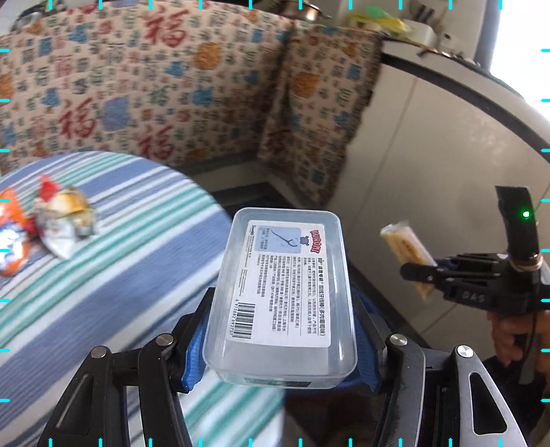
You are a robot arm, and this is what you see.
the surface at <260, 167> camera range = 966mm
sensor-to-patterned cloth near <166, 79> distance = 523mm
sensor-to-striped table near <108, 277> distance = 197mm
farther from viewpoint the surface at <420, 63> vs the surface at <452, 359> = The surface at <420, 63>
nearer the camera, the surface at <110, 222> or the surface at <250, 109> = The surface at <110, 222>
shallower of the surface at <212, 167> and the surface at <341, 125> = The surface at <341, 125>
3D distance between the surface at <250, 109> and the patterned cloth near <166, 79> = 314mm
